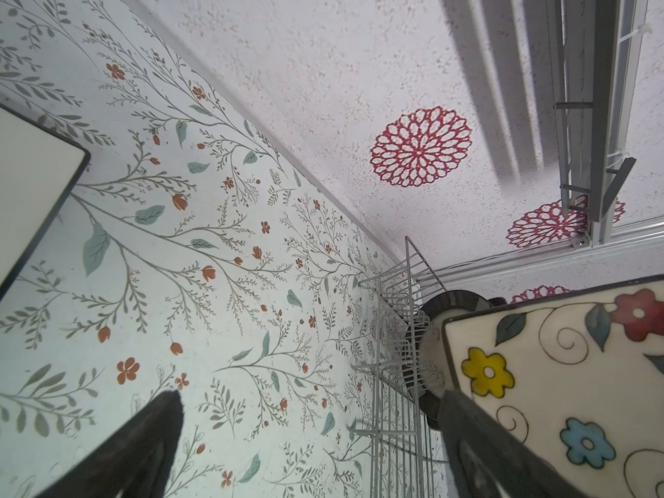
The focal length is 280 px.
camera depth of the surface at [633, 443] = 303 millimeters
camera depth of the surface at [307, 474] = 322 millimeters
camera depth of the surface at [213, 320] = 273 millimeters
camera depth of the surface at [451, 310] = 570 millimeters
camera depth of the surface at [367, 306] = 548 millimeters
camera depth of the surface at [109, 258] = 212 millimeters
